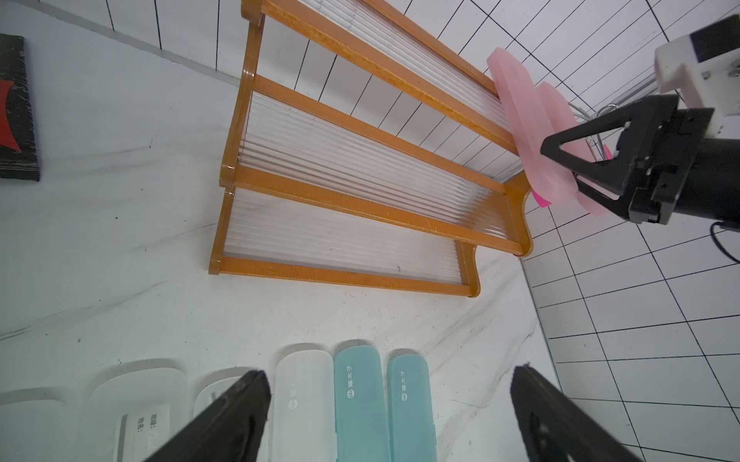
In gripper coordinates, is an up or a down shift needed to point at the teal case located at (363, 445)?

down

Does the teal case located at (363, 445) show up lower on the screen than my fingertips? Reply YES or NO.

YES

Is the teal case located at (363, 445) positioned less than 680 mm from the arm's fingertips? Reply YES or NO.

YES

